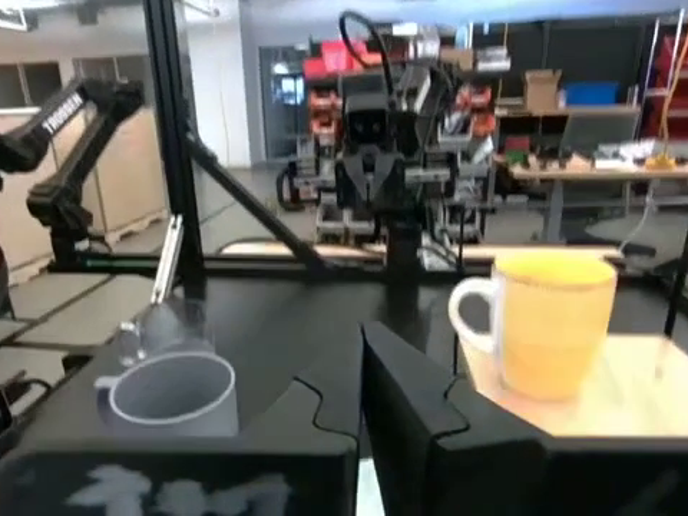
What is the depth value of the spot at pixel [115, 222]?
3.52 metres.

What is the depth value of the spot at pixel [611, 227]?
2.82 metres.

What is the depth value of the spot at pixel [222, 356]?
0.52 metres.

